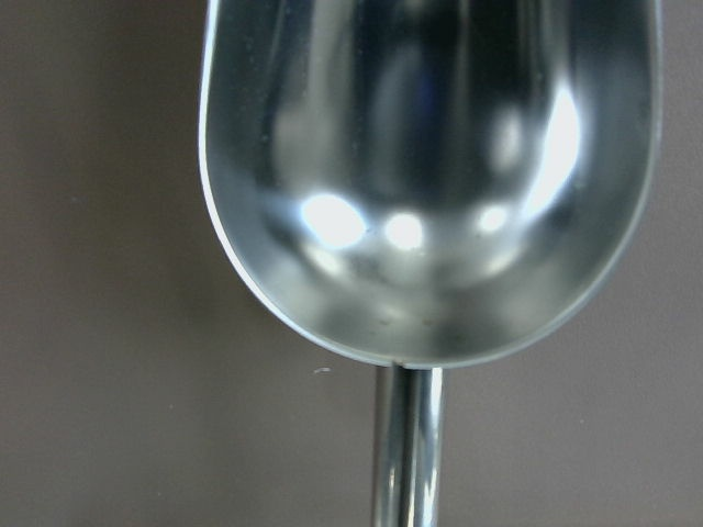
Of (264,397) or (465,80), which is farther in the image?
(264,397)

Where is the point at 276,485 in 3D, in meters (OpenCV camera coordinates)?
(-0.030, 0.088, 0.199)

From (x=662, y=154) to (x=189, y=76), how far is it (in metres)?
0.135

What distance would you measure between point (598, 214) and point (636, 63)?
3.6 centimetres

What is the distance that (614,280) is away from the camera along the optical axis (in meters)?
0.160

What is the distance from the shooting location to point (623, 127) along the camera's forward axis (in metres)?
0.122

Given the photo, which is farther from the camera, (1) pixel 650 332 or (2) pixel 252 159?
(1) pixel 650 332

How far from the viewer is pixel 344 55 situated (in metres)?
0.126

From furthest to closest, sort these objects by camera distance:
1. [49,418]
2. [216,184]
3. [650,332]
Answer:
[49,418]
[650,332]
[216,184]

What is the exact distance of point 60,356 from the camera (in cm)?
17.7

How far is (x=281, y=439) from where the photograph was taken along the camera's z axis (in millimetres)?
189

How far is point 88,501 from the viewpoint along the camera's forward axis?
0.205 m

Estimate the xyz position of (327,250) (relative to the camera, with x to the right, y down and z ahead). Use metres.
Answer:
(-0.006, -0.003, 0.128)

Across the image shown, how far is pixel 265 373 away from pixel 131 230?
6.5 centimetres

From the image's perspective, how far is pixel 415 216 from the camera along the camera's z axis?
12.9 cm

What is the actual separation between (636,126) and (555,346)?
78mm

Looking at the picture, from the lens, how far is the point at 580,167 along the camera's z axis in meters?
0.124

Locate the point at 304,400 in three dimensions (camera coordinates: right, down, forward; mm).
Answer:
(-17, 50, 182)

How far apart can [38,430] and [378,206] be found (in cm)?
15.9

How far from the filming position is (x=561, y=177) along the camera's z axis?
12.5 cm

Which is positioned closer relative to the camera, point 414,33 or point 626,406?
point 414,33

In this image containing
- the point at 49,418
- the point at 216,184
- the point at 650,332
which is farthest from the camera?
the point at 49,418

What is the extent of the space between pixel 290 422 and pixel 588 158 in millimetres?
132
